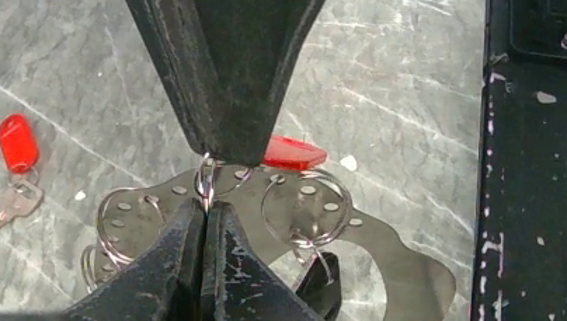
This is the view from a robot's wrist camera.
Prompt: Give me the range from the camera to the spot at (10, 67).
Response: Roughly 41.5 cm from the viewpoint.

Prompt: Compute the depth of the spot at (383, 285) in camera coordinates.
Response: I'd say 31.9 cm.

Prompt: Range to the spot at (28, 198)?
Response: About 35.1 cm from the camera.

Prompt: By what amount is the spot at (59, 219) deeper than the spot at (152, 0)?
Response: The spot at (59, 219) sits 23.5 cm further back.

Prompt: depth of the spot at (545, 231)
Response: It's 33.2 cm away.

Prompt: What's the distance from my viewpoint to the spot at (83, 192)?
Response: It's roughly 35.4 cm from the lens.

